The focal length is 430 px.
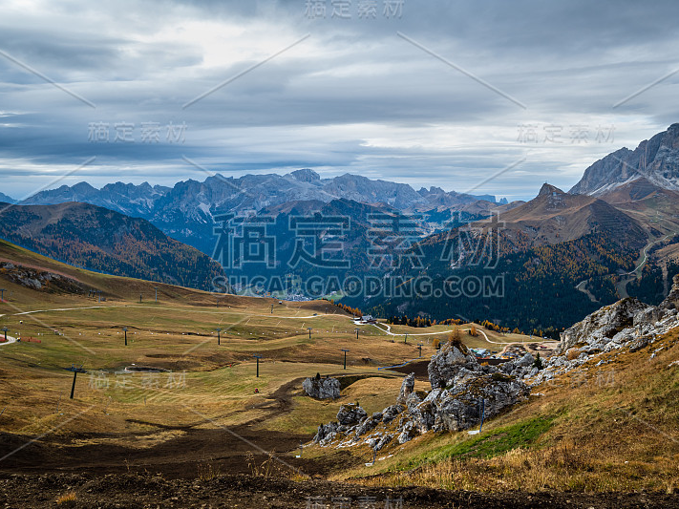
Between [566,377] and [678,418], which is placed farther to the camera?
[566,377]

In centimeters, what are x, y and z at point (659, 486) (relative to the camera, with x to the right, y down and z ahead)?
(1342, 973, 1773)

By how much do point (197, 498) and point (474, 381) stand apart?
26477 mm

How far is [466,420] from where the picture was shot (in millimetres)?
35548

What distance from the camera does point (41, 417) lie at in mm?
50553

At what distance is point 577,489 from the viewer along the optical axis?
1850 cm

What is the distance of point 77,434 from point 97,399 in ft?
75.6

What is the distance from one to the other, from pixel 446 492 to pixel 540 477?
15.9 ft

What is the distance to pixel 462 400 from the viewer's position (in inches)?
1429

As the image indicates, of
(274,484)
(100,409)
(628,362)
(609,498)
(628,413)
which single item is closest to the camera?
(609,498)

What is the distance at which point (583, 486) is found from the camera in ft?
61.1

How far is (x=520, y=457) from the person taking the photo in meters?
23.4

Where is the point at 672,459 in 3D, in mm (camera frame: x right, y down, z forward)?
(15595, 9612, 19769)

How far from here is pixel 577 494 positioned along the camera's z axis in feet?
58.0

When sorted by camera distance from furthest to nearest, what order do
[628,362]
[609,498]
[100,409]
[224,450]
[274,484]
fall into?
[100,409]
[224,450]
[628,362]
[274,484]
[609,498]

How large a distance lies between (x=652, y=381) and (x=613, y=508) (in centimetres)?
1611

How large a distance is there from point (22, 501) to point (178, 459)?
28098mm

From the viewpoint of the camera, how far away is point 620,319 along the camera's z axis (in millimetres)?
50382

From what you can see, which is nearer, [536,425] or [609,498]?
[609,498]

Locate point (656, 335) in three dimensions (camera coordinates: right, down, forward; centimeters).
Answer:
(2908, 746, 3881)

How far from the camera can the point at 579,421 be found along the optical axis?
27128mm

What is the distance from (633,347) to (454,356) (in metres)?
19.9

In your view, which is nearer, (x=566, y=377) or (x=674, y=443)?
(x=674, y=443)
